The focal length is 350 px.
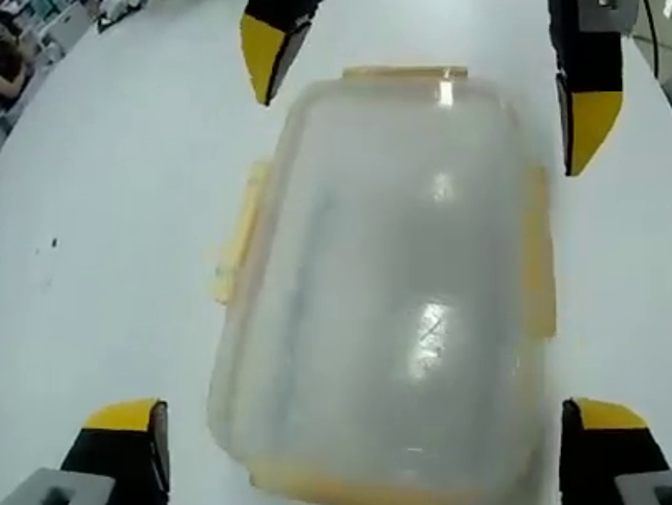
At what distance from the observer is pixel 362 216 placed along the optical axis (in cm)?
20.8

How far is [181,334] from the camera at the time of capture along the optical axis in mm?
215

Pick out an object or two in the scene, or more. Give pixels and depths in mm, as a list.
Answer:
- white table (90, 238): 288 mm

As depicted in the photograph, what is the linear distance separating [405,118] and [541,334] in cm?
16.7

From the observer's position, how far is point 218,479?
17.1 cm

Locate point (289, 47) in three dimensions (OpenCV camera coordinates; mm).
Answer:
(-22, -85, 129)

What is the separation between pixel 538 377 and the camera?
0.146 m

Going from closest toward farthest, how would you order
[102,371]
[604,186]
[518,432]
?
[518,432], [604,186], [102,371]

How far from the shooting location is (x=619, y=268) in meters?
0.153

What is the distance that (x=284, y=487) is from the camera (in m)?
0.158

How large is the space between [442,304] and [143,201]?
260 mm

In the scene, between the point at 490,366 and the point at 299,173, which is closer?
the point at 490,366

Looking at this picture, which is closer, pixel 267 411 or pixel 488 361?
pixel 488 361

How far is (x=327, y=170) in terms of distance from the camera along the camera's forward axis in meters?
0.231

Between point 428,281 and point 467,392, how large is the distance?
2.41 inches

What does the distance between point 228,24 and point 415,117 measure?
1.085 ft

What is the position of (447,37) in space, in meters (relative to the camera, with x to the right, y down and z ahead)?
(0.094, -0.194, 0.262)

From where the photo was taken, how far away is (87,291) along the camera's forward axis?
0.858 ft
